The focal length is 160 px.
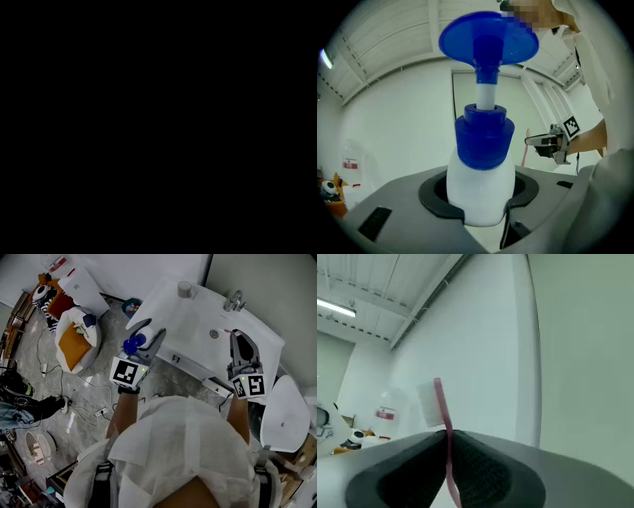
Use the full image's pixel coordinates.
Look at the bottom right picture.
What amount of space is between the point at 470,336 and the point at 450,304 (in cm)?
70.3

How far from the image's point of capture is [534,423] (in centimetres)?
68.4

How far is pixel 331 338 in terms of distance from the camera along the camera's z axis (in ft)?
10.092

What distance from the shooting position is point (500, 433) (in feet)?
2.126

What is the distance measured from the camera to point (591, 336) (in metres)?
0.575

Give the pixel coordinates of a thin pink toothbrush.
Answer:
(442, 400)

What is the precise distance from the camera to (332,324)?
298.8cm

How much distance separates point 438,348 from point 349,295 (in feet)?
6.820

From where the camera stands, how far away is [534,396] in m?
0.705

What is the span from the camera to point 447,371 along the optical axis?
1.154 m

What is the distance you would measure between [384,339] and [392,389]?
3.143 meters

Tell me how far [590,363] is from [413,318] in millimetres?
2600

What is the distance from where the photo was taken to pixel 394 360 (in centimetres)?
352.6

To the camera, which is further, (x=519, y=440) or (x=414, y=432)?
(x=414, y=432)

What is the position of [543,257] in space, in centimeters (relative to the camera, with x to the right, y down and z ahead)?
(47.5, -77.7, 83.3)

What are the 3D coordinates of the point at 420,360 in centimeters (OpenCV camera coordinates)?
(-65.4, -23.5, 179.9)

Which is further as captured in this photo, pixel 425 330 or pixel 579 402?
pixel 425 330

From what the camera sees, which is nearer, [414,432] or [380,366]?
[414,432]
